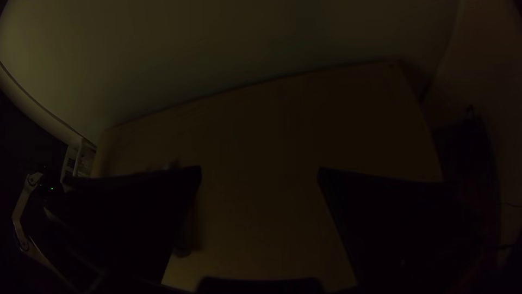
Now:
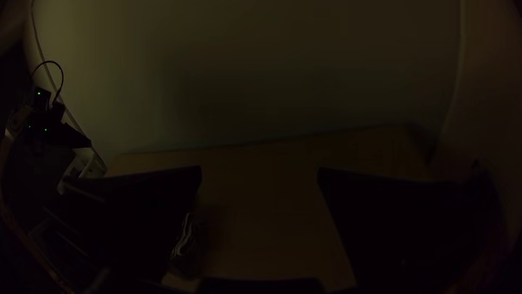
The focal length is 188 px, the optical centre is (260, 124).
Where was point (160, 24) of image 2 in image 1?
out of view
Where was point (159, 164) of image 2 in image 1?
[137, 132]
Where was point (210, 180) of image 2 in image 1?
[187, 141]
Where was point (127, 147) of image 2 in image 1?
[106, 122]
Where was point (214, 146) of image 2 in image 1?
[187, 100]
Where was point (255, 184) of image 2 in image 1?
[232, 139]
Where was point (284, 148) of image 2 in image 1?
[260, 92]
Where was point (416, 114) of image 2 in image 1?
[410, 50]
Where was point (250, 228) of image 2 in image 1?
[233, 192]
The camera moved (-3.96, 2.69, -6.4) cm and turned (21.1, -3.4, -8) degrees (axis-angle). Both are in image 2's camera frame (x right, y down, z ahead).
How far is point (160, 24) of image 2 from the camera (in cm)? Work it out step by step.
Match in image 1: out of view, so can't triangulate
Estimated depth: about 37.4 cm
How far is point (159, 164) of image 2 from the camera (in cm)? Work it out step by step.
Match in image 1: (137, 132)
Lens distortion: too large to triangulate
Estimated depth: about 60.9 cm
